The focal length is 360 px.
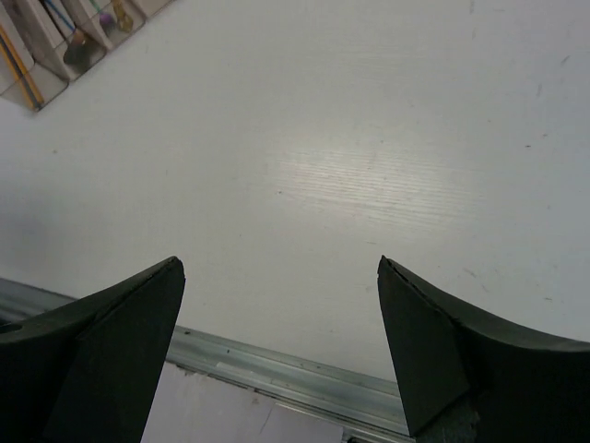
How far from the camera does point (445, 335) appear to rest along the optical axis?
84 mm

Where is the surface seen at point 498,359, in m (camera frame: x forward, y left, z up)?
(0.063, -0.036, -0.023)

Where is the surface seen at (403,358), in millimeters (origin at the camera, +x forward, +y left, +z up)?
(116, -35, -43)

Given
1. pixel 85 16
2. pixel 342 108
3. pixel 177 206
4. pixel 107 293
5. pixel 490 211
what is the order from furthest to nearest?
pixel 85 16 > pixel 177 206 > pixel 342 108 > pixel 490 211 > pixel 107 293

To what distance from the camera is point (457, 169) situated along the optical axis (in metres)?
0.428

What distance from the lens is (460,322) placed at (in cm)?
8.2

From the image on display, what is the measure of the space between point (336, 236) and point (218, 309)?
18.1 cm

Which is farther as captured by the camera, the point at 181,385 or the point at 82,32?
the point at 82,32

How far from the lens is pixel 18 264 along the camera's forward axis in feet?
1.805

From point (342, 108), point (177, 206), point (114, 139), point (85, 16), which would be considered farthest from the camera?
point (85, 16)

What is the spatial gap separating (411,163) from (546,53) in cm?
20.1

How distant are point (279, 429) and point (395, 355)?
1.231 ft

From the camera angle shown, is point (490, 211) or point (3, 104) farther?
point (3, 104)

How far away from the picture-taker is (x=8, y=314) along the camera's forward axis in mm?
548

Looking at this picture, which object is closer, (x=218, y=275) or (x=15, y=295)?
(x=218, y=275)

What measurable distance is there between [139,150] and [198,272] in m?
0.202

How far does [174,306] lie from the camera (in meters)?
0.140

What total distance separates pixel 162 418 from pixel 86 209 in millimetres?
316

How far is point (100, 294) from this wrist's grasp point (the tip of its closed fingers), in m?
0.068

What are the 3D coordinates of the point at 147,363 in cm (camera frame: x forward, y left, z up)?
(11.4, 4.7, -4.3)

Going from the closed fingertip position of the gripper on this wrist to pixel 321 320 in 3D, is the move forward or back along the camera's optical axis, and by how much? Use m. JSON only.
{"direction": "forward", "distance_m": 0.295}

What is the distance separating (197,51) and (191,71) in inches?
1.25

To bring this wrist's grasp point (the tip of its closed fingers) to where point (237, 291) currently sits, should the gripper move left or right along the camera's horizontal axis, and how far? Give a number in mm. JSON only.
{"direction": "left", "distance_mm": 69}

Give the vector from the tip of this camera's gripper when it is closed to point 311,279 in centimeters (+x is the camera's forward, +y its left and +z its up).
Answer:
(30.3, -2.6, -4.8)

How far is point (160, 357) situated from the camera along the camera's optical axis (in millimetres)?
126

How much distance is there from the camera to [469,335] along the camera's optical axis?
0.245ft

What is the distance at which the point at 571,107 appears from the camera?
40.9 centimetres
